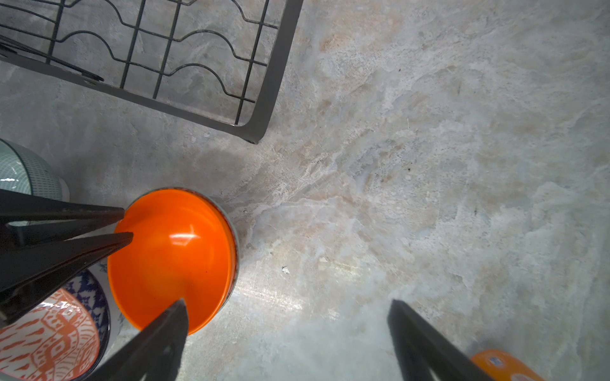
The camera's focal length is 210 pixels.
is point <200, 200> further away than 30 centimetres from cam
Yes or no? no
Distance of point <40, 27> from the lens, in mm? approximately 254 millimetres
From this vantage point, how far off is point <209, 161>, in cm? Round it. approximately 24 centimetres
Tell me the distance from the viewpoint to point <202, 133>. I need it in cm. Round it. approximately 24 centimetres
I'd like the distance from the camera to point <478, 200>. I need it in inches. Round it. approximately 9 inches
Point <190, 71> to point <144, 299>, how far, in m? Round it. approximately 0.22 metres
